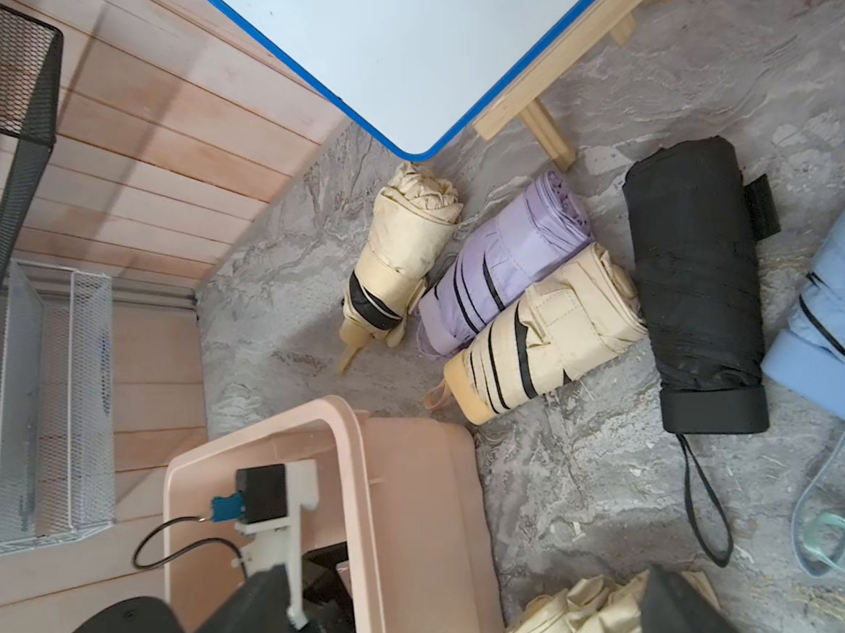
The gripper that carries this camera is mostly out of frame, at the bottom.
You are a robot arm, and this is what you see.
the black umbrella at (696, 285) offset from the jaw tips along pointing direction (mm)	185
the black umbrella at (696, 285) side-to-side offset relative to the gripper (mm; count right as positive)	124
